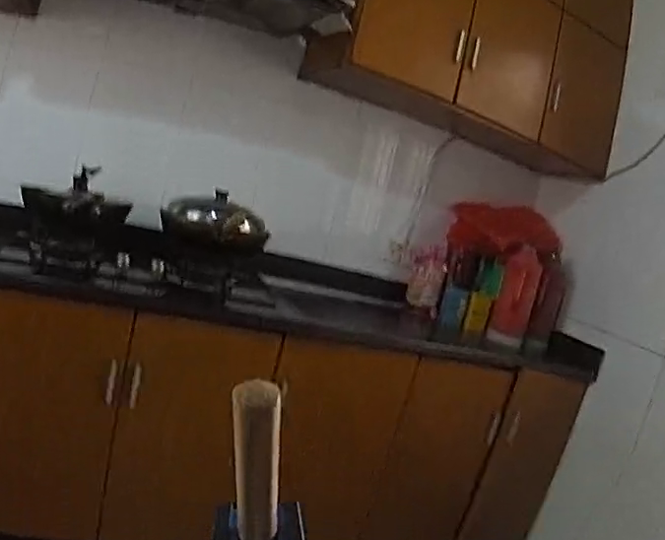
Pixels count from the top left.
Query: please estimate depth for the surface at (530, 535)
A rough figure will do. Tell me briefly.
Result: The z-distance from the camera to the surface at (530, 535) is 2.1 m.
Query: please estimate depth for the surface at (152, 29)
A rough figure will do. Tell me briefly.
Result: The z-distance from the camera to the surface at (152, 29) is 1.8 m.
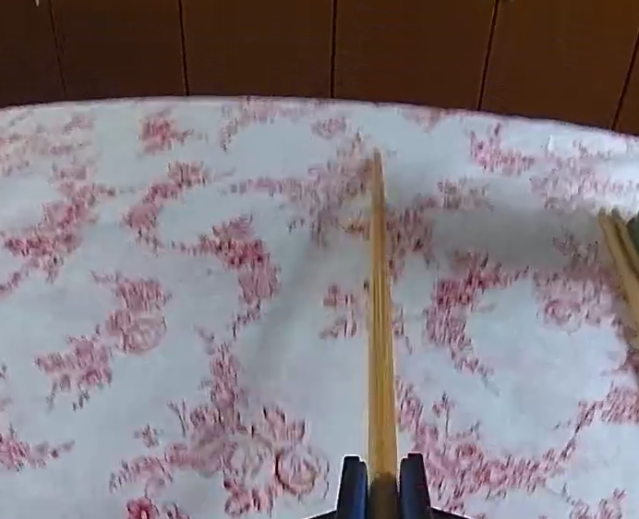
Query: please estimate depth for the surface at (464, 168)
A rough figure will do. Tell me briefly.
Result: The z-distance from the camera to the surface at (464, 168) is 0.3 m.
Query: please estimate depth for the surface at (314, 50)
A rough figure will do. Tell me briefly.
Result: The z-distance from the camera to the surface at (314, 50) is 1.3 m.
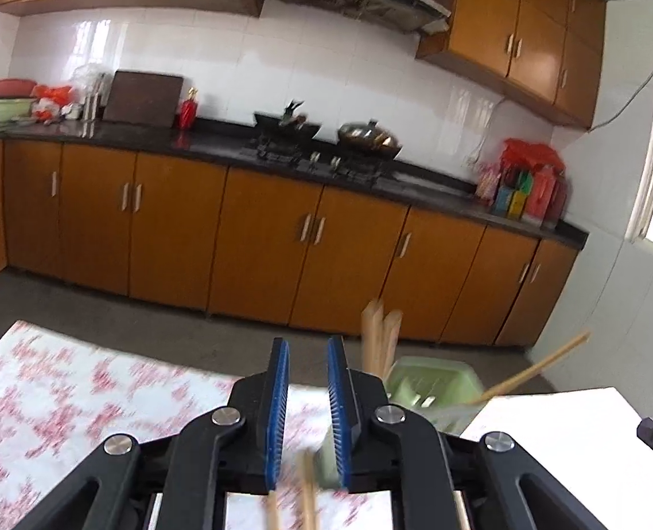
Query: please estimate depth for the surface at (24, 168)
A rough figure will do. Tell me briefly.
Result: The z-distance from the camera to the surface at (24, 168) is 1.1 m.
Query: please estimate depth for the surface at (312, 75)
A rough figure will do. Tell me briefly.
Result: The z-distance from the camera to the surface at (312, 75) is 1.7 m.
